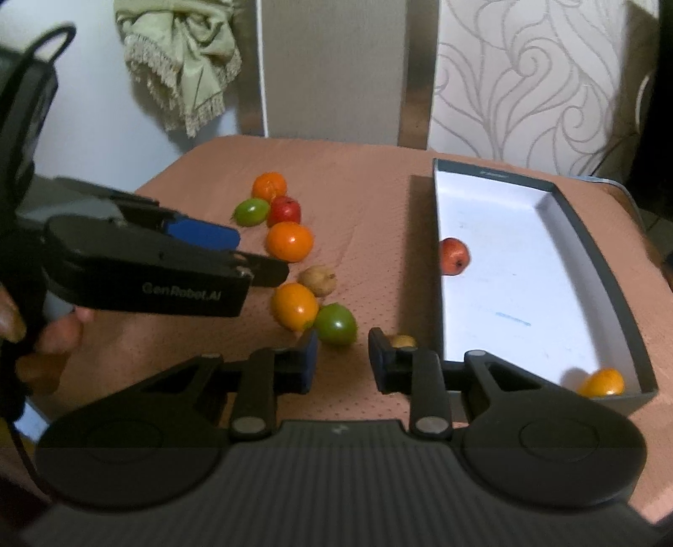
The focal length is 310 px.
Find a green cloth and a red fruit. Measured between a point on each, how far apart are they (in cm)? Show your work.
Green cloth: pixel (185, 55), depth ≈ 42.6 cm
Red fruit: pixel (454, 256), depth ≈ 24.3 cm
Difference in the image plane ≈ 53.0 cm
Depth difference = 42.6 - 24.3 = 18.3 cm
Total distance = √(difference in the image plane² + depth difference²) = √(53.0² + 18.3²) = 56.1 cm
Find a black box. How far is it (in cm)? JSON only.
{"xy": [499, 280], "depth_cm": 25.6}
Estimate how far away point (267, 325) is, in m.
0.222
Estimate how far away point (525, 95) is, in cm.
48.3
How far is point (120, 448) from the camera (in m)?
0.041
